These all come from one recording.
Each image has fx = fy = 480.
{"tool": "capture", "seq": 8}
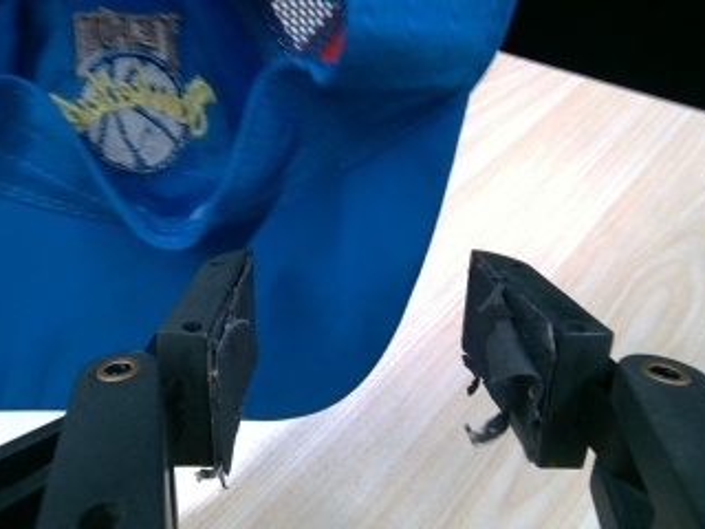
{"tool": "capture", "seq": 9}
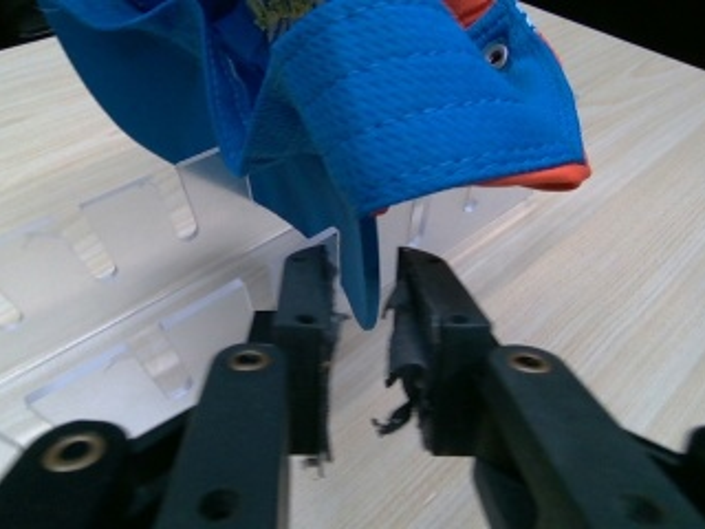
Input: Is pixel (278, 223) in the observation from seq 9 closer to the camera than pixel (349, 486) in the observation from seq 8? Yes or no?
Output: No
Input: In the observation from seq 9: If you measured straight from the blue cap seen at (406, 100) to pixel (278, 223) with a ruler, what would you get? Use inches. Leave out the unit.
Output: 6.4
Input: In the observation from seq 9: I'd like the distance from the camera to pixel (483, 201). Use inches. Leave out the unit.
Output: 9.7
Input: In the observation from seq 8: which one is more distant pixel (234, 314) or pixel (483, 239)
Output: pixel (483, 239)
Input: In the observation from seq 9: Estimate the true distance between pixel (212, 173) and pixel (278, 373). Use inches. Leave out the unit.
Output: 5.7
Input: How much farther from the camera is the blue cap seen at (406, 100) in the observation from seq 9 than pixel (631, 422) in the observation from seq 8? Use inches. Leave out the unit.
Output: 0.9
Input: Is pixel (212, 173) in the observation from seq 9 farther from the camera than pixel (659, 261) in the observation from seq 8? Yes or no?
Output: No
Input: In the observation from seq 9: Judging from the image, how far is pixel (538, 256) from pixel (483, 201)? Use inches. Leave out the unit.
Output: 1.7
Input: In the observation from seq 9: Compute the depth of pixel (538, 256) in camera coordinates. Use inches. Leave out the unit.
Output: 10.1
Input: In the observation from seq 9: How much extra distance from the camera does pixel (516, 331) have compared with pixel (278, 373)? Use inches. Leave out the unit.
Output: 6.2
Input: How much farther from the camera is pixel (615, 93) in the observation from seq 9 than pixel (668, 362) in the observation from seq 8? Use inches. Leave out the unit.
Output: 12.1
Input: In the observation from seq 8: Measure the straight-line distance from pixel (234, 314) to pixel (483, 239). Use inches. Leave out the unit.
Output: 9.0
